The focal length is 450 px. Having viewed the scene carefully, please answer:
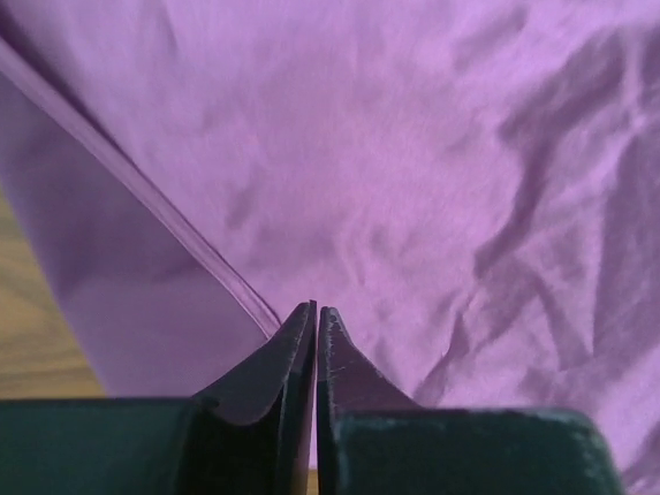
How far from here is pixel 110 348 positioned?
0.205 metres

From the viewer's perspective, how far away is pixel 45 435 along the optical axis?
0.032 meters

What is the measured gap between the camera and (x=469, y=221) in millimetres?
197

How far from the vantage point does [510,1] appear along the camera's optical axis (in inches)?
6.48

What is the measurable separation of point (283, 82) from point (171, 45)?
0.042 meters

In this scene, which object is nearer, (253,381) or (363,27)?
(253,381)

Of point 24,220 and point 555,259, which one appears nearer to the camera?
point 24,220

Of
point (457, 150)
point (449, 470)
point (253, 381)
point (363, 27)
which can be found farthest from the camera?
point (457, 150)

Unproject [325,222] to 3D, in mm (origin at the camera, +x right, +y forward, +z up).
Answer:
(-2, 191, 11)

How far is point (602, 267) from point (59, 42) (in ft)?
0.813

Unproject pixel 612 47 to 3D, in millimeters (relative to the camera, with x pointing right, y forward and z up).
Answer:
(113, 174, 80)

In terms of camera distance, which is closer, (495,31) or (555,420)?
(555,420)

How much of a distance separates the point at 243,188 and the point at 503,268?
0.406 ft

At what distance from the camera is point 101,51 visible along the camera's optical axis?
15.9 cm

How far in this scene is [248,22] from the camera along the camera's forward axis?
0.525 feet

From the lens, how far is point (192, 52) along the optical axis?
16.2cm

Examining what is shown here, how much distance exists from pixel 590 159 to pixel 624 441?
17.9cm

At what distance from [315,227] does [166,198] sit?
0.061 metres

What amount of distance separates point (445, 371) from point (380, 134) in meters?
0.125

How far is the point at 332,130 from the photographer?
177mm

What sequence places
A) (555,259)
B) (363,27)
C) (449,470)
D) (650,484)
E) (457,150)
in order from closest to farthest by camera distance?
(449,470) → (363,27) → (457,150) → (555,259) → (650,484)

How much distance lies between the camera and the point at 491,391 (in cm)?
23.5

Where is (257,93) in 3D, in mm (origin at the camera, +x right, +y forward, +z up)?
(-27, 170, 58)
